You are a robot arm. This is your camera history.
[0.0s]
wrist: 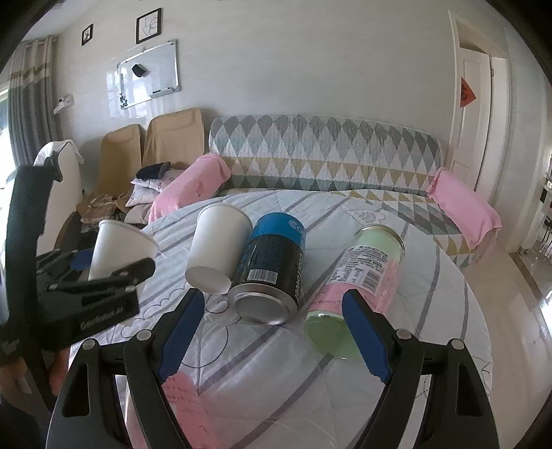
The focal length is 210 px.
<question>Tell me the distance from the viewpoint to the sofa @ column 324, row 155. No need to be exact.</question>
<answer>Estimated at 118 cm.</answer>
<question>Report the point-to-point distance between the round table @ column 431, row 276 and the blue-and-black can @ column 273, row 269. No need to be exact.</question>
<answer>Somewhere around 22 cm.</answer>
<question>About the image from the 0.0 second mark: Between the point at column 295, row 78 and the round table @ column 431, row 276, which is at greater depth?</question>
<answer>The point at column 295, row 78 is the farther one.</answer>
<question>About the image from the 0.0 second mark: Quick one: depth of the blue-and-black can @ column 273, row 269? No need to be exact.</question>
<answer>Maybe 18 cm.</answer>
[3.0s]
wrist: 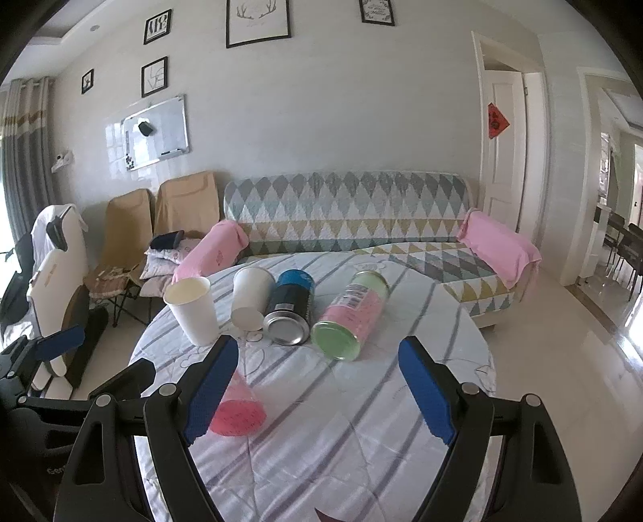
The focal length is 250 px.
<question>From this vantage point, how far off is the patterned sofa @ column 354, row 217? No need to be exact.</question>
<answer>Maybe 141 cm.</answer>
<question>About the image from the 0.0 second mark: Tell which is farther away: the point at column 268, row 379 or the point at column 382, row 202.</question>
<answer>I'd go with the point at column 382, row 202.</answer>
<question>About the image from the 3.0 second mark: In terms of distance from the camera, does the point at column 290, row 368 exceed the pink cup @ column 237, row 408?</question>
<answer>Yes</answer>
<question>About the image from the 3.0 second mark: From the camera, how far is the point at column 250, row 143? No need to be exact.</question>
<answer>It's about 137 cm away.</answer>
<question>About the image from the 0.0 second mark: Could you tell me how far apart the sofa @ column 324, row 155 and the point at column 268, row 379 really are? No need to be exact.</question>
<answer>My estimate is 123 cm.</answer>
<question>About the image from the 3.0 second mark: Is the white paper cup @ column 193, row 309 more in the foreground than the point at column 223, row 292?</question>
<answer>Yes</answer>
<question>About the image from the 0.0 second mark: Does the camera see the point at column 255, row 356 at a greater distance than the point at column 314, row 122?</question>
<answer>No</answer>
